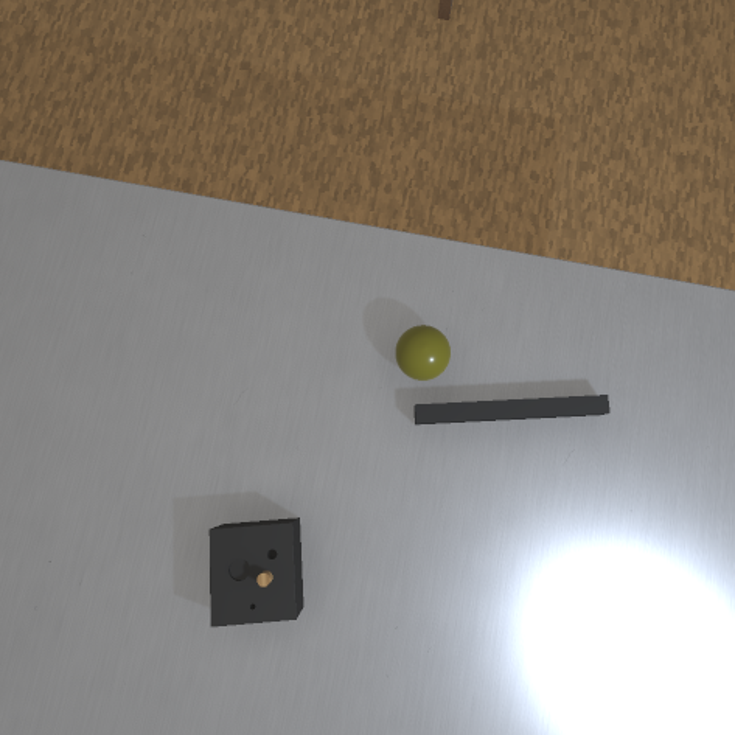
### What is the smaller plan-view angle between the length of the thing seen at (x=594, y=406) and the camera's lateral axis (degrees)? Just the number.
2

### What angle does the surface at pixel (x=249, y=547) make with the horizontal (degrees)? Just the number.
0

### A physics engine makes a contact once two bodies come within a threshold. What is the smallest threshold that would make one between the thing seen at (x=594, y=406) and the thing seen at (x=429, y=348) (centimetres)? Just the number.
2.4

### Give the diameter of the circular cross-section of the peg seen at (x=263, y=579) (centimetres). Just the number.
1.2

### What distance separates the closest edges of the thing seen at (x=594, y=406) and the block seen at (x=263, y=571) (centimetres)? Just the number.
15.0

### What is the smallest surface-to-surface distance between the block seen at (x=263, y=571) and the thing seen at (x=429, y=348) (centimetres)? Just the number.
17.8

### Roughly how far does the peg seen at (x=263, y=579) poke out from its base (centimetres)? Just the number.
1.0

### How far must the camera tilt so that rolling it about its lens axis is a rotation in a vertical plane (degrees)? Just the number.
80

